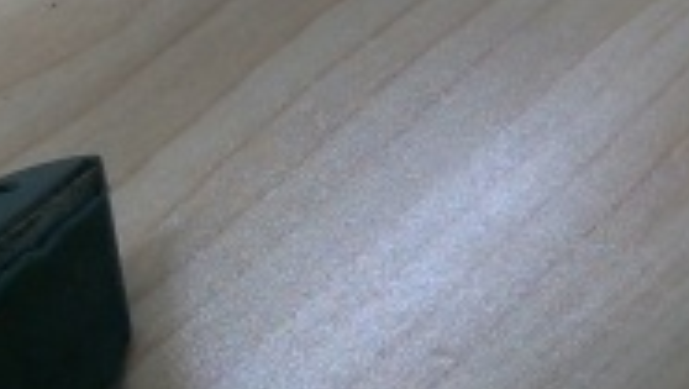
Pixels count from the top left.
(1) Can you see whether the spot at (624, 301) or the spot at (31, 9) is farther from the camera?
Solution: spot at (31, 9)
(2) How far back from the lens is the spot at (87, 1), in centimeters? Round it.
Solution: 12
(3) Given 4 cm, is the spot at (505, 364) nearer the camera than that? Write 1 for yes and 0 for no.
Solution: 0
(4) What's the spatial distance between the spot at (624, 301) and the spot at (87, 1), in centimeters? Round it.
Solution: 8
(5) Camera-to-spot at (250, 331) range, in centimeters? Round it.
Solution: 10
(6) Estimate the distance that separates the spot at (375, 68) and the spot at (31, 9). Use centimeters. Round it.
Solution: 5
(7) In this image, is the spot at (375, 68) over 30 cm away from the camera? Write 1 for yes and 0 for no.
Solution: 0
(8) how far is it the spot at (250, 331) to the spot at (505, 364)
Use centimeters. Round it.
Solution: 3
